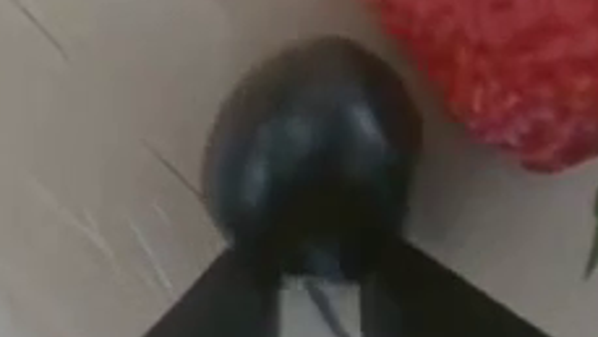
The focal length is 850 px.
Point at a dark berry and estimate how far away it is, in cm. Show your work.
Location: (314, 152)
Edges: (286, 273), (335, 37)
Apparent size = sqrt((335 - 286)^2 + (273 - 37)^2) = 241 px
Real size ≈ 2.6 cm
Depth = focal length * real size / apparent size = 850 * 2.6 / 241 = 9.2 cm
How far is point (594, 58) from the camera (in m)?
0.07
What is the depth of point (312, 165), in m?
0.09
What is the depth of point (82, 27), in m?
0.10
